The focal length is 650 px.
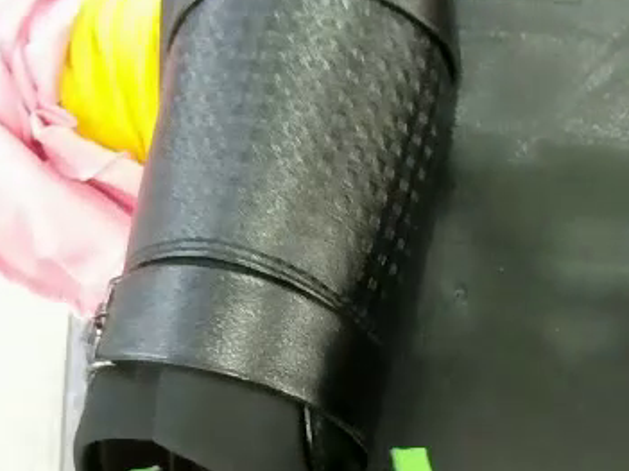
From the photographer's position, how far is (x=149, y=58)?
0.54 meters

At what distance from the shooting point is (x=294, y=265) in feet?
0.45

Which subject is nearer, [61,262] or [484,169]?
[484,169]

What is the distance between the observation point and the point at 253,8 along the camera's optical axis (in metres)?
0.16

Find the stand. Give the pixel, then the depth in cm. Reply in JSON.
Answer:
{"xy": [590, 230], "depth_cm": 17.8}

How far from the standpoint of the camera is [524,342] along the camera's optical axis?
190 mm

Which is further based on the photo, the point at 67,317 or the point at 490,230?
the point at 67,317

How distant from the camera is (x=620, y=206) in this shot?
173 mm

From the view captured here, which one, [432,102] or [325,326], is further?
[432,102]

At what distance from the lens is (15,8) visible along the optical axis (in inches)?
21.63

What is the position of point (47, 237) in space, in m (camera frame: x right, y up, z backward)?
(-0.273, 0.003, -0.630)

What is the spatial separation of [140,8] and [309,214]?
0.47 metres

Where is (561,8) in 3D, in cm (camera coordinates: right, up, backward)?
(7.0, 6.6, -17.0)

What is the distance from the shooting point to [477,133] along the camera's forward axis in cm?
18.5

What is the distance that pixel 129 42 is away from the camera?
1.794 ft

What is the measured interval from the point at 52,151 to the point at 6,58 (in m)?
0.10

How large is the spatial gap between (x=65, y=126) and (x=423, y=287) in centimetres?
47.4

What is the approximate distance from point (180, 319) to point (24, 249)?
590mm
